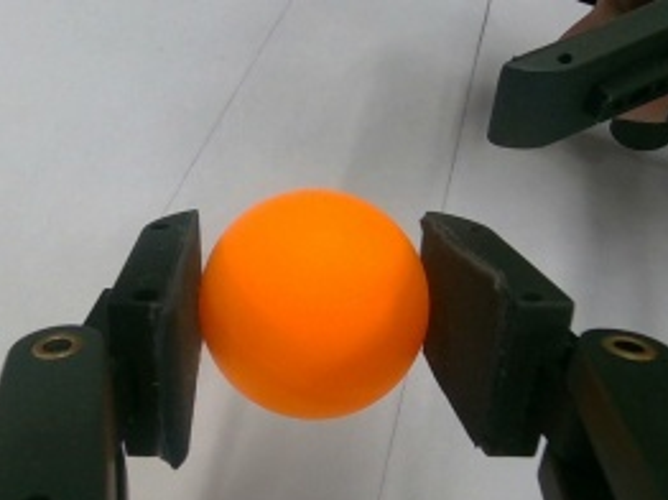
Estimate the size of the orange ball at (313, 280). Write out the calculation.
Physical size: about 3.7 cm
Edge pixels: (313, 190), (313, 417)
Size in pixels = 417 - 190 = 227 px
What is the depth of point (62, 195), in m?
0.183
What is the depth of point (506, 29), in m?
0.292
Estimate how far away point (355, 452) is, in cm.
15.6
